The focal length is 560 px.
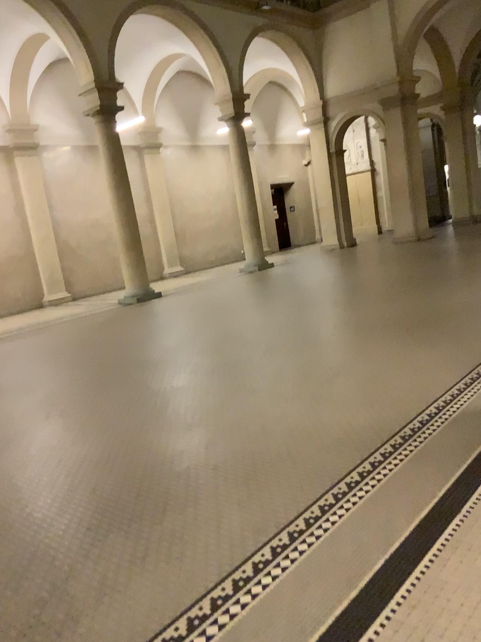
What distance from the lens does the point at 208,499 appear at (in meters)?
3.01

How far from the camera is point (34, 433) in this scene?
457 cm

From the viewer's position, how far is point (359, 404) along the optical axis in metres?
4.06

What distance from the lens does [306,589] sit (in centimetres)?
216

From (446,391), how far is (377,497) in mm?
1447

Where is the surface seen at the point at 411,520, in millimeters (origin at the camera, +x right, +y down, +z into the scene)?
(756, 879, 2490)

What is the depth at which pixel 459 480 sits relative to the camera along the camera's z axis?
8.93 feet

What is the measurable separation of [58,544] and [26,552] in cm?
15

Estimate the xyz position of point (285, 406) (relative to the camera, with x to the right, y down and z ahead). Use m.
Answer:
(0.34, 0.65, 4.23)

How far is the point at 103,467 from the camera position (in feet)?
12.0

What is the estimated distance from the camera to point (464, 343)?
4.91 meters

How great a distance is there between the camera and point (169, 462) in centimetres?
358

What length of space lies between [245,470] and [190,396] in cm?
166

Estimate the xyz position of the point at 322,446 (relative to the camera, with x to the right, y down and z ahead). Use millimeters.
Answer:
(497, 763, 3428)

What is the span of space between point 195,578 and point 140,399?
110 inches

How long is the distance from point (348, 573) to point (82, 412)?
326cm

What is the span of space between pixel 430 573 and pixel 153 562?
3.84 ft

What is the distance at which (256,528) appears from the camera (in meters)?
2.64
